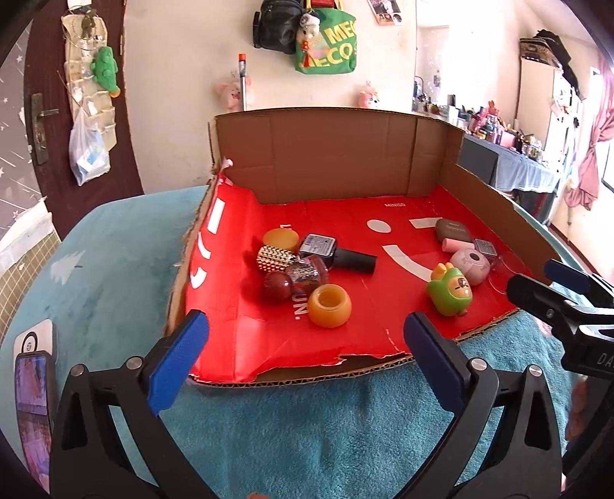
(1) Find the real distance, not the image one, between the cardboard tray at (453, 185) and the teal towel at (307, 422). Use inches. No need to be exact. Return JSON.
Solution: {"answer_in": 15}
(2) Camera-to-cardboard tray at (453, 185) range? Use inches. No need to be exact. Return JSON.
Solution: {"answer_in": 13}
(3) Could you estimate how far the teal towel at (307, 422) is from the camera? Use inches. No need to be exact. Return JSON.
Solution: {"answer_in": 5}
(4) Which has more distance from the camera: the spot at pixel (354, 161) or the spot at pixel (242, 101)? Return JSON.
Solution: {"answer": "spot at pixel (242, 101)"}
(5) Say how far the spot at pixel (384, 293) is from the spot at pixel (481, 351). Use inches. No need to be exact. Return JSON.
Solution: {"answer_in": 4}
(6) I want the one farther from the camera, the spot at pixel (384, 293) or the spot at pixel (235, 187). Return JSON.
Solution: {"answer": "spot at pixel (235, 187)"}
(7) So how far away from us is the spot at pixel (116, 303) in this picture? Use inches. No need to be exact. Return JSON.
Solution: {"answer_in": 7}
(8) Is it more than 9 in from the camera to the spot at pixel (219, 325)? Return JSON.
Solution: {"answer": false}
